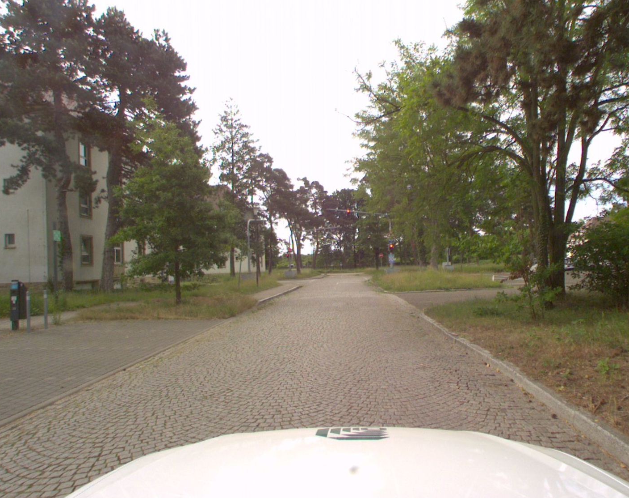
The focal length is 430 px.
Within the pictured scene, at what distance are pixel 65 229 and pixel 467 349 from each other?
24.9m

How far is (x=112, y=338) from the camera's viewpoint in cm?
1108

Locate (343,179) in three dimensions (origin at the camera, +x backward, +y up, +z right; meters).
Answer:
(-15.07, 2.37, 1.06)

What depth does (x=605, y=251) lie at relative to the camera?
10.00 m

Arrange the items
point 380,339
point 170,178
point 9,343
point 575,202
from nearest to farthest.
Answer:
point 380,339 < point 9,343 < point 575,202 < point 170,178

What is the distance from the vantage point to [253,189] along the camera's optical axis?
58.7 m

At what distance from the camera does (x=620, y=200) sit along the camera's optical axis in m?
11.7

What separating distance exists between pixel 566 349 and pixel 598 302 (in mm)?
6972

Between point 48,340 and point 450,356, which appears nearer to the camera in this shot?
point 450,356

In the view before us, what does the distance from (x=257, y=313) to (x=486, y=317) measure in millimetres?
8526

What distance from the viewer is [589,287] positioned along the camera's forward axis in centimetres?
1078

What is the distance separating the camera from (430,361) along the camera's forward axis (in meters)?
6.64

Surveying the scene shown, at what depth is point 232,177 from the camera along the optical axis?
5811 centimetres

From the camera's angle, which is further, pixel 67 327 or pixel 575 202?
pixel 575 202

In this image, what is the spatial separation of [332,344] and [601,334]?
4629 mm

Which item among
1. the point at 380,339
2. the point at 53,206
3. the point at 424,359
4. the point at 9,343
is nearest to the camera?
the point at 424,359

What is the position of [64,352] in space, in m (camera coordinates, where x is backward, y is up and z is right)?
(-9.56, -2.18, -5.26)

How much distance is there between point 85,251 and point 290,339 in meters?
29.1

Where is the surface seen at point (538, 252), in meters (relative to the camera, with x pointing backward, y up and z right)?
(-9.37, -0.08, 5.05)

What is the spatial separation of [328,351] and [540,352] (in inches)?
139

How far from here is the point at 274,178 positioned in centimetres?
6134

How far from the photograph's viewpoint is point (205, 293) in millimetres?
23002

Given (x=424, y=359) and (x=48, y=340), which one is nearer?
(x=424, y=359)
